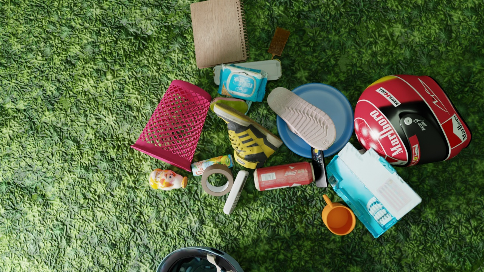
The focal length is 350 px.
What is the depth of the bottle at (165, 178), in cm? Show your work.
Edge pixels: (149, 178), (187, 182)
Real span parallel to the image plane ≈ 11.6 cm
Span in the image = √((187 - 149)² + (182 - 178)²) = 38 px
Depth = focal length × real span / span in the image = 350 × 11.6 / 38 = 106.8 cm
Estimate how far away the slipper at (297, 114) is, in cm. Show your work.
Edge pixels: (271, 92), (333, 142)
Real span parallel to the image plane ≈ 23.0 cm
Span in the image = √((333 - 271)² + (142 - 92)²) = 80 px
Depth = focal length × real span / span in the image = 350 × 23.0 / 80 = 100.6 cm
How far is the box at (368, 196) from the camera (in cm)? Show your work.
Edge pixels: (340, 151), (400, 219)
Real span parallel to the image plane ≈ 23.8 cm
Span in the image = √((400 - 340)² + (219 - 151)²) = 91 px
Depth = focal length × real span / span in the image = 350 × 23.8 / 91 = 91.5 cm
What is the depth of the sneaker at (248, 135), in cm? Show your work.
Edge pixels: (213, 105), (277, 149)
Real span parallel to the image plane ≈ 22.1 cm
Span in the image = √((277 - 213)² + (149 - 105)²) = 78 px
Depth = focal length × real span / span in the image = 350 × 22.1 / 78 = 99.2 cm
